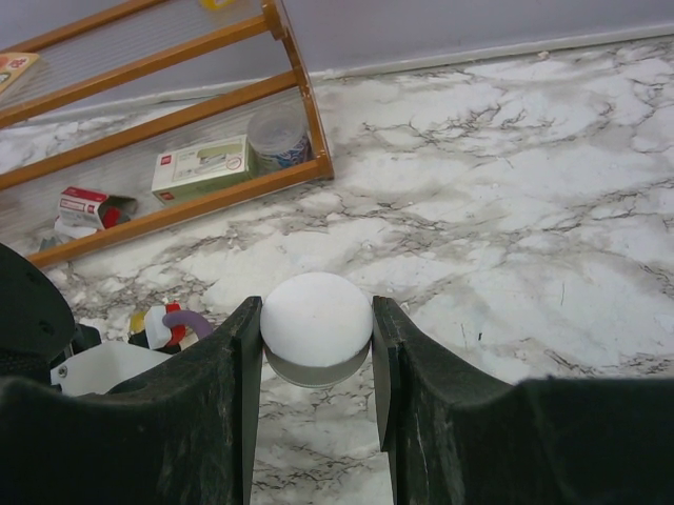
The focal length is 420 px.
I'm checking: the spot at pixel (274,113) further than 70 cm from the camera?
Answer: Nope.
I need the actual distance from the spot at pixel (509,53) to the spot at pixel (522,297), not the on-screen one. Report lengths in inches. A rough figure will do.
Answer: 12 in.
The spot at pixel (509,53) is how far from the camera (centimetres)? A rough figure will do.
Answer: 48 cm.
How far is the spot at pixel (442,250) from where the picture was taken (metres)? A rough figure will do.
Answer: 0.36 m.
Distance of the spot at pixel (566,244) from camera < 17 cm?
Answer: Nope.
